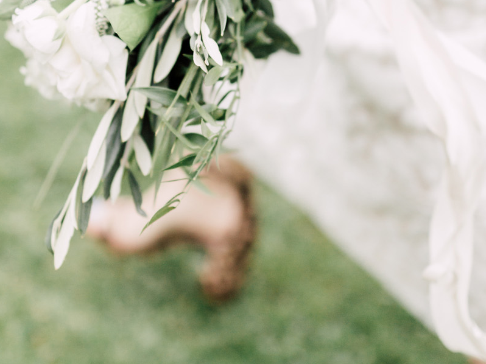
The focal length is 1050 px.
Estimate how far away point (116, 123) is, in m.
0.772
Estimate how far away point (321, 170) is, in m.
1.043
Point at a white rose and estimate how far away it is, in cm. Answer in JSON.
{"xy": [69, 55], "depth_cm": 70.5}
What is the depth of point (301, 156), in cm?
105.2
